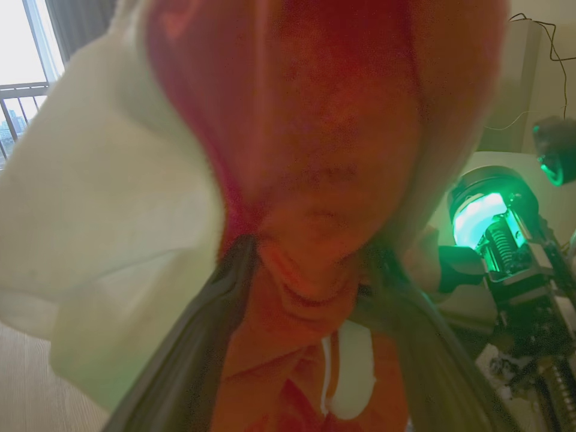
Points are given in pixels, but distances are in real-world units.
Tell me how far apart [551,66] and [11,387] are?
2.259 m

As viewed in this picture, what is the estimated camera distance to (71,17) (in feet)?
9.037

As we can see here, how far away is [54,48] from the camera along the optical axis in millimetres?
2812

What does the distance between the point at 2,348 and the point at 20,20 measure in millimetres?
3136

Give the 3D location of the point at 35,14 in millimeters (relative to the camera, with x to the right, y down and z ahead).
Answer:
(-2275, -1810, 2674)

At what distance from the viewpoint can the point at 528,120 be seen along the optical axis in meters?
1.286

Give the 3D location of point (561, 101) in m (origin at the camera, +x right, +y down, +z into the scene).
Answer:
(1.266, -0.533, 1.198)

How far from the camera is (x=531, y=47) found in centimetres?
115.6

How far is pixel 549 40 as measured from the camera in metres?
1.184

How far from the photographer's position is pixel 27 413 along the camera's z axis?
0.707m

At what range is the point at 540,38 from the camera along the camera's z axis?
1193 millimetres

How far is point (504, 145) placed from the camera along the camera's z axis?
1252 mm

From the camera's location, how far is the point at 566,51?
1.155m

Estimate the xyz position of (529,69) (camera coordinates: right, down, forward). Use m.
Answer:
(1.092, -0.665, 1.190)
